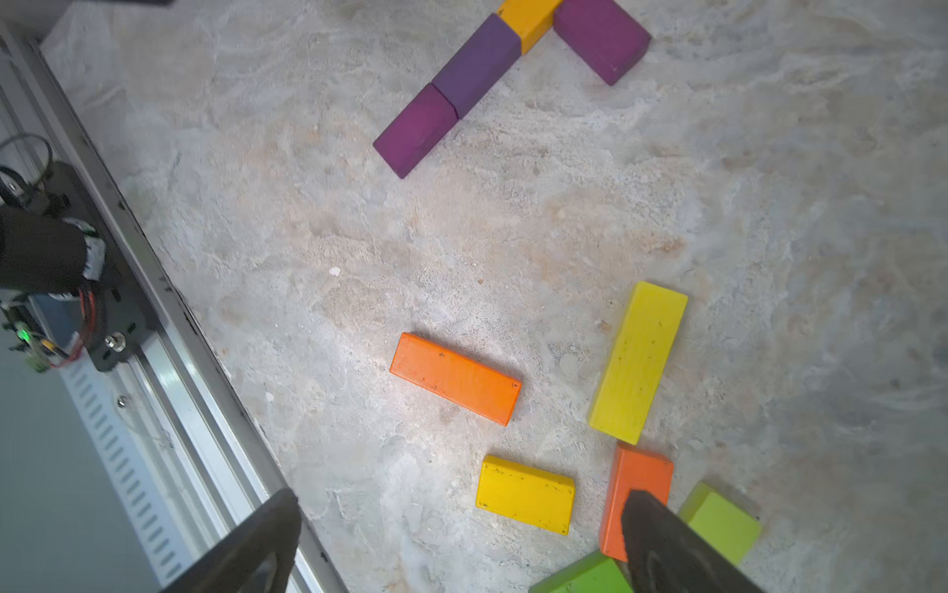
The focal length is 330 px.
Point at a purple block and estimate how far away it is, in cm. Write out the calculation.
Pixel: (489, 54)
Endpoints: (459, 49), (494, 82)
Apparent size = sqrt((494 - 459)^2 + (82 - 49)^2) = 48 px
True size ≈ 3.3 cm
Distance = focal length * true size / apparent size = 330 * 3.3 / 48 = 22.7 cm
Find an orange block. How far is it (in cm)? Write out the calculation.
Pixel: (442, 371)
Endpoints: (396, 351), (515, 405)
Apparent size = sqrt((515 - 396)^2 + (405 - 351)^2) = 131 px
True size ≈ 9.0 cm
Distance = focal length * true size / apparent size = 330 * 9.0 / 131 = 22.7 cm
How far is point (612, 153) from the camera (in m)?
0.23
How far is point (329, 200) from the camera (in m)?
0.28
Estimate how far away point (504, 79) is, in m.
0.25
